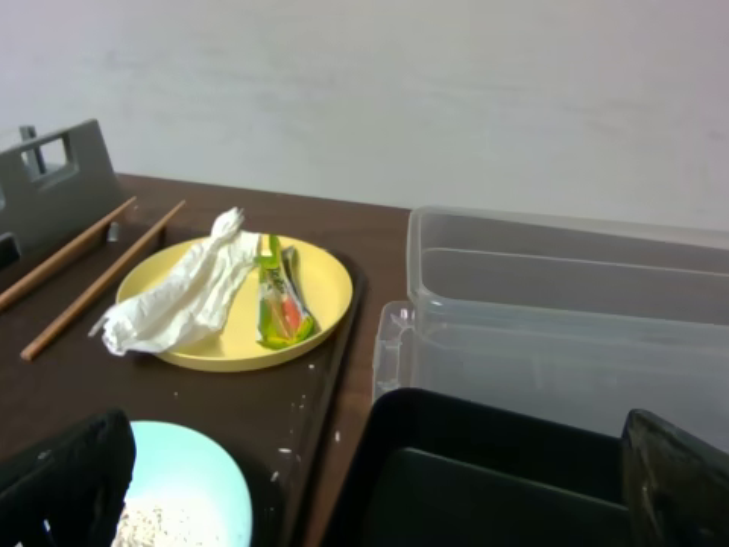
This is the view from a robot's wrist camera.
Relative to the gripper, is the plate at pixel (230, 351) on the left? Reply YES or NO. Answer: YES.
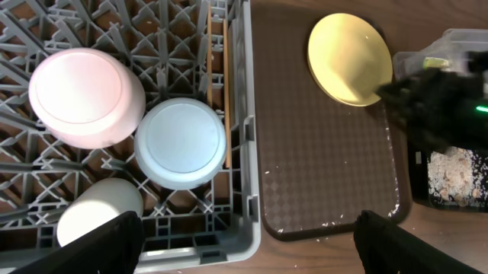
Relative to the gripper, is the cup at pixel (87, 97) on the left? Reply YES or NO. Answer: YES.
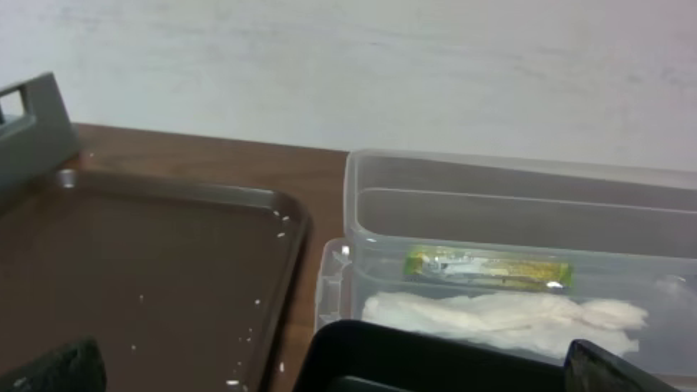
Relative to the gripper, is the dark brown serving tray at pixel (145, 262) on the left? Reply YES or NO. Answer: YES.
